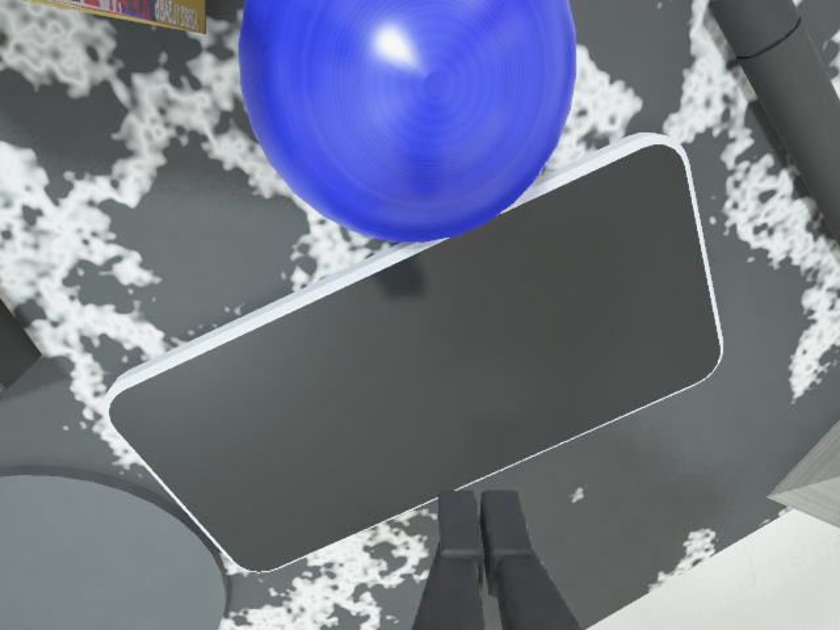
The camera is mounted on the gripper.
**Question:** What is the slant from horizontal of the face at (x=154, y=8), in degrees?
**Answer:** Approx. 90°

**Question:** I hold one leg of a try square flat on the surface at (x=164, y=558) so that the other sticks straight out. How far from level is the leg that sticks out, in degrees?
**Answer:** Approx. 90°

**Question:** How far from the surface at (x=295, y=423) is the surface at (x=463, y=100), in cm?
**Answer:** Approx. 10.1 centimetres

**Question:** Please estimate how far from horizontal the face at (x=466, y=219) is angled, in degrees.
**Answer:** Approx. 53°

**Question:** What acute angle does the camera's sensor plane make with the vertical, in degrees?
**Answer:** Approx. 64°

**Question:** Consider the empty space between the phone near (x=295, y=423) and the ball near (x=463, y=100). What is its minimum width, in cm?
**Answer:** Approx. 1.3 centimetres

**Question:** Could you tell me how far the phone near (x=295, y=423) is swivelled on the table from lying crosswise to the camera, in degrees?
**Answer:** Approx. 24°

